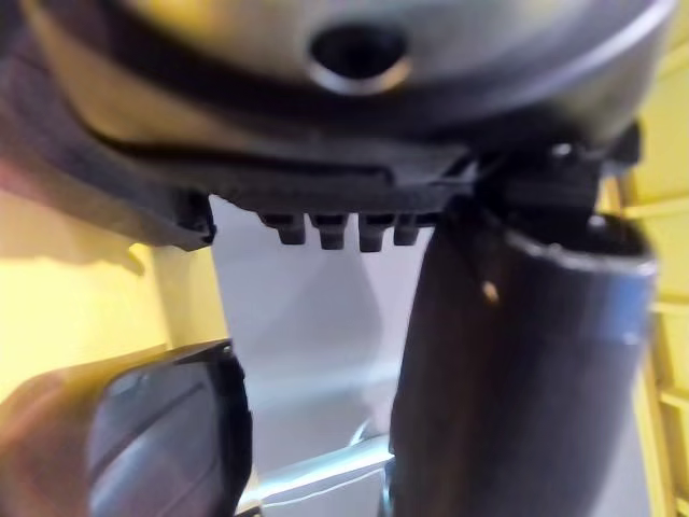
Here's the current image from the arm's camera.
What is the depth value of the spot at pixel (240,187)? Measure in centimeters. That's 6.1 centimeters.
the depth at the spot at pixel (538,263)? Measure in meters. It's about 0.042 meters away.
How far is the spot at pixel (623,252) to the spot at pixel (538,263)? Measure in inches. About 0.5 inches apart.
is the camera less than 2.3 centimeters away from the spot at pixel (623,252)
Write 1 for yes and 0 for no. 0
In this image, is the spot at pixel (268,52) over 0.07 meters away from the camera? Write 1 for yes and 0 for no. 0
